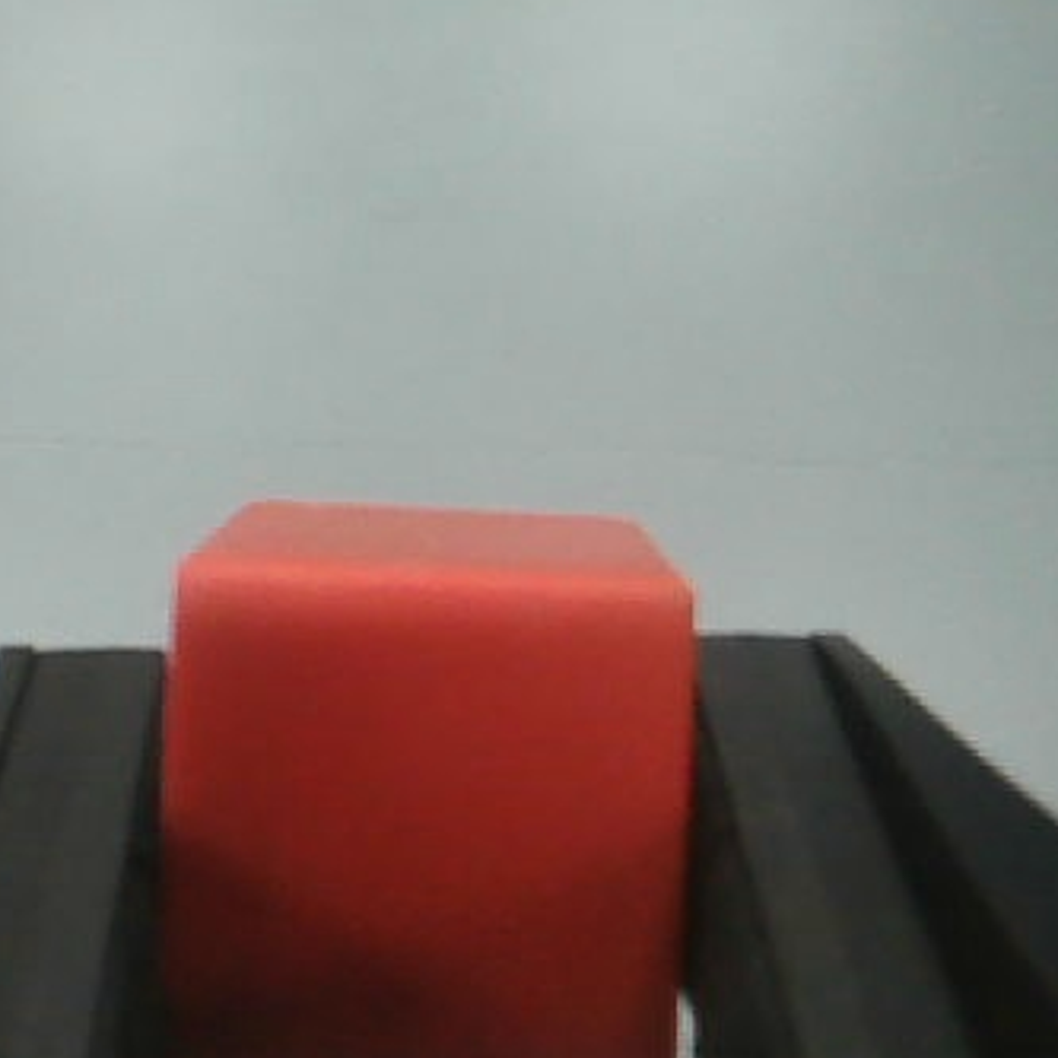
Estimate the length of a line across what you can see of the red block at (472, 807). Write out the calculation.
Physical span ≈ 3.7 cm
Edges: (162, 792), (689, 819)
Span in the image = √((689 - 162)² + (819 - 792)²) = 528 px
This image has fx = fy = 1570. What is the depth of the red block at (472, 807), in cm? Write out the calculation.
Distance from the camera = focal length · physical span / span in the image = 1570 · 3.7 / 528 = 11.0 cm
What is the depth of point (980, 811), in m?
0.09
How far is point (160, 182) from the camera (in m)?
1.65
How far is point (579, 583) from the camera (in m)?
0.10
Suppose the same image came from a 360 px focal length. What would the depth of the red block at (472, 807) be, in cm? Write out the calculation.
Distance from the camera = focal length · physical span / span in the image = 360 · 3.7 / 528 = 2.5 cm
